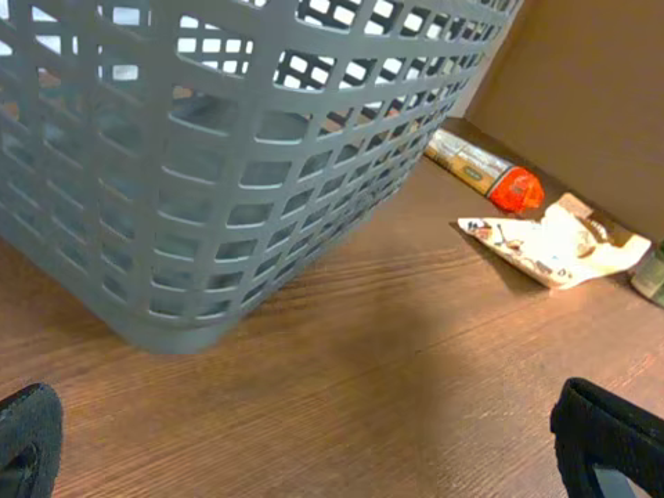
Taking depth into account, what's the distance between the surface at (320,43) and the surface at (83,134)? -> 4.1 in
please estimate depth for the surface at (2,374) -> 8.9 in
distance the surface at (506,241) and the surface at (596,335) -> 5.5 in
